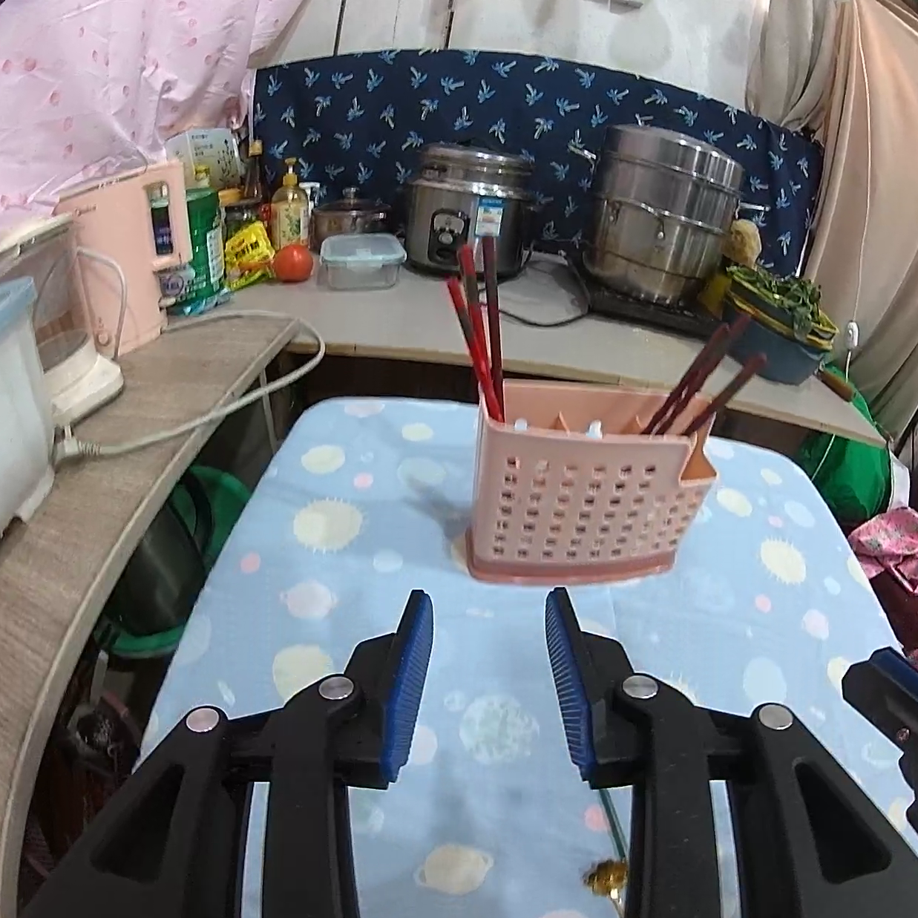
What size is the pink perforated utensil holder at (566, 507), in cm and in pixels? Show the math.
Real span ≈ 15.8 cm
Edge pixels: (585, 582), (600, 386)
Span in pixels = √((600 - 585)² + (582 - 386)²) = 197 px
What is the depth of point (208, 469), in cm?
63.1
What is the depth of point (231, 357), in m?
0.465
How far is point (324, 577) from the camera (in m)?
0.344
